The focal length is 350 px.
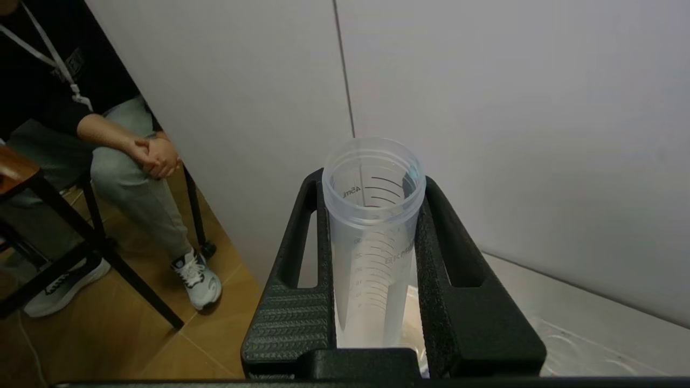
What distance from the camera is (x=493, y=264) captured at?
1.321ft

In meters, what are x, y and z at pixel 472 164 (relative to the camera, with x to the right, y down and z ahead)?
(0.130, -0.027, 0.344)

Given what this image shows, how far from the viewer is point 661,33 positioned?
8.16 inches

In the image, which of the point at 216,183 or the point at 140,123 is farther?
the point at 140,123

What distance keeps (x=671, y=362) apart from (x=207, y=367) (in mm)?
1243

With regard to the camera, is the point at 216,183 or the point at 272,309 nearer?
the point at 272,309

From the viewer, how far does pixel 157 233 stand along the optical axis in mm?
1239

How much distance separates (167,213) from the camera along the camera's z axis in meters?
1.216

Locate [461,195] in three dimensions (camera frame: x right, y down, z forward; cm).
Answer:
(13.1, 0.5, 37.8)

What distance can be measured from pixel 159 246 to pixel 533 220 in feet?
4.308

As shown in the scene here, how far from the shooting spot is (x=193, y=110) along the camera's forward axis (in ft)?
1.891

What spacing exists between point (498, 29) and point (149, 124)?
1216mm

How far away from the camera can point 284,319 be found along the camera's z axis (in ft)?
0.236

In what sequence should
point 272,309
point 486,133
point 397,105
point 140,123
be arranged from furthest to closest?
point 140,123 > point 397,105 > point 486,133 > point 272,309

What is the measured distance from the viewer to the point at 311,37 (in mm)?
350

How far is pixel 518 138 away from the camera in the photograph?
0.982 ft

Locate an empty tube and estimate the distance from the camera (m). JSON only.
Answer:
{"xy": [372, 243], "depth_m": 0.112}

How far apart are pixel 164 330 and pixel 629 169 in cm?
148.7
